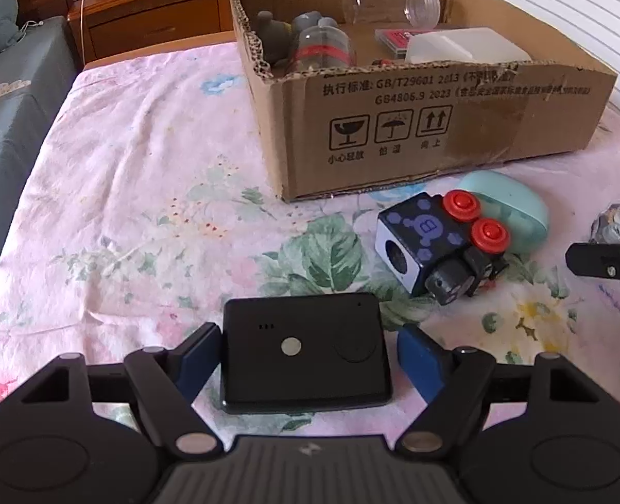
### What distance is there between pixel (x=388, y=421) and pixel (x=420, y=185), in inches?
5.4 in

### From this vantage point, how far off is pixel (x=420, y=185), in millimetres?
219 mm

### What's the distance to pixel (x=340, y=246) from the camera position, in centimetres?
19.2 cm

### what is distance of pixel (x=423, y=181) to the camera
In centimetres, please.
22.0 cm

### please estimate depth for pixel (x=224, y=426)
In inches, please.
5.4 in

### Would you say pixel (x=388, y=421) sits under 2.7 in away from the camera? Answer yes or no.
No

